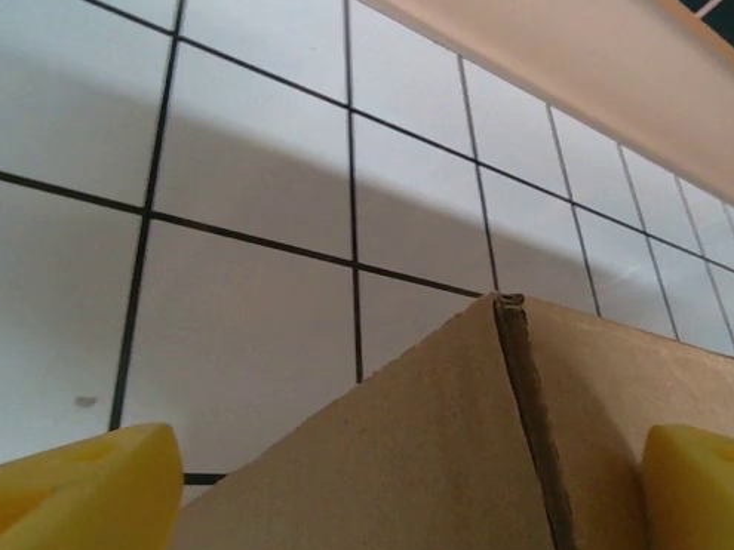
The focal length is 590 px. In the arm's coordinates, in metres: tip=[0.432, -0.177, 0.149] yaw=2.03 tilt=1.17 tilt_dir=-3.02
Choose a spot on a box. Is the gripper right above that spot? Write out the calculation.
Box: pixel (375, 475)
Going straight down, the gripper lands at: (140, 539)
Gap right in the image ≈ 0.007 m
Gap up in the image ≈ 0.001 m
Image right, in the arm's axes = (cos(yaw), sin(yaw)) = (cos(2.03), sin(2.03)) = (-0.443, 0.896)
Image up, in the arm's axes = (-sin(yaw), cos(yaw)) = (-0.896, -0.443)
Move = gap right × image right + gap up × image up = 0.007 × (-0.443, 0.896) + 0.001 × (-0.896, -0.443) = (-0.004, 0.006) m
New position = tip + move = (0.432, -0.177) + (-0.004, 0.006) = (0.428, -0.171) m
Distance to move = √((-0.004)² + 0.006²) = 0.007 m
Lined up (within 0.02 m)? 0.007 < 0.02, so yes
